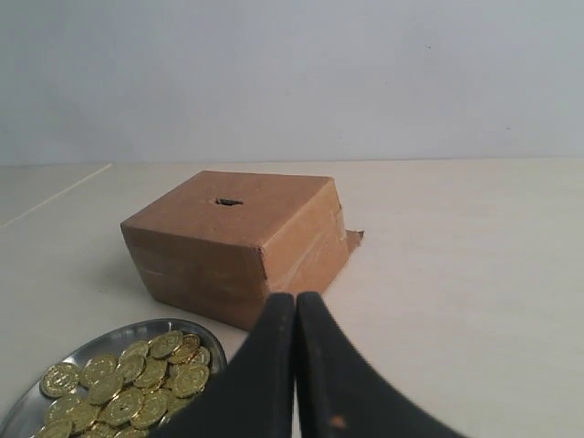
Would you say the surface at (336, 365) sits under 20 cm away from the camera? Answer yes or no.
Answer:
yes
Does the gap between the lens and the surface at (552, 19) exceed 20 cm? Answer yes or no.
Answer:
yes
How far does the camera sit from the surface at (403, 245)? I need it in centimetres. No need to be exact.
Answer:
By my estimate, the surface at (403, 245) is 52 cm from the camera.
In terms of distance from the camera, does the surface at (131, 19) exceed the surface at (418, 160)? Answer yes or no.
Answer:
yes
